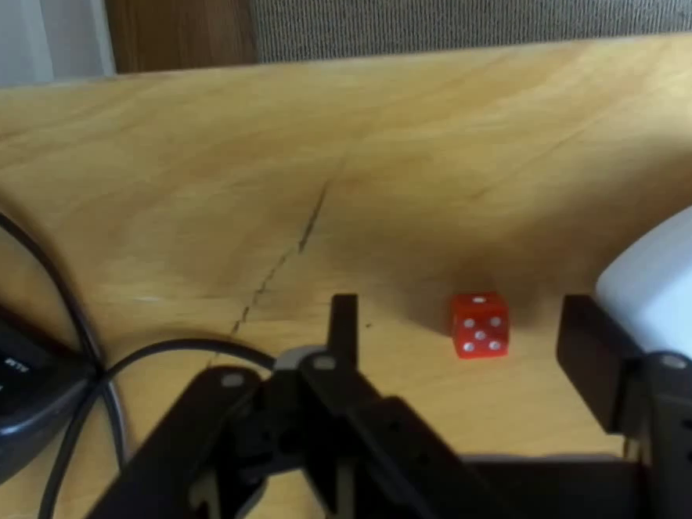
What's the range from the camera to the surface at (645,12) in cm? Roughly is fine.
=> 85 cm
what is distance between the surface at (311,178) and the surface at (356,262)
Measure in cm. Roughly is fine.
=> 3 cm
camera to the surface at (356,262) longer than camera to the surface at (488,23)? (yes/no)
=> no
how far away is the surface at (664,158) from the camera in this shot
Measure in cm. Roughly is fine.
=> 16 cm
